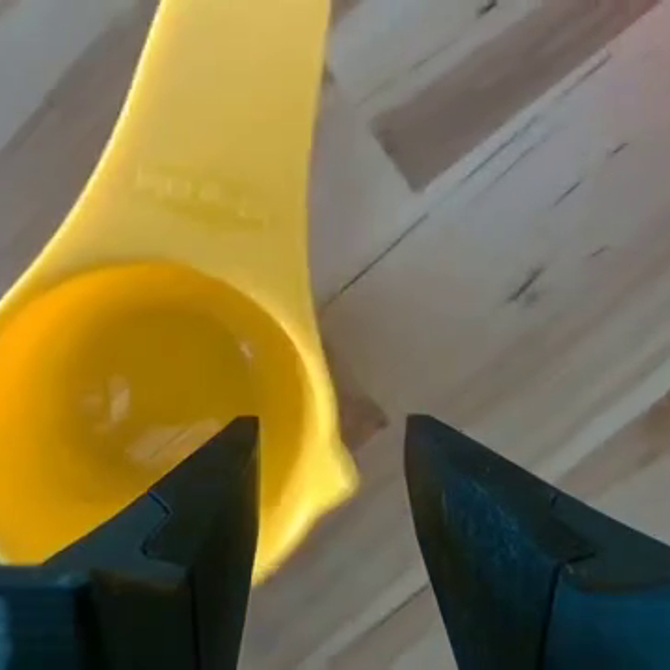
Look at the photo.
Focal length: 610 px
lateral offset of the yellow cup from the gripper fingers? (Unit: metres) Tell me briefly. 0.044 metres to the left, roughly.
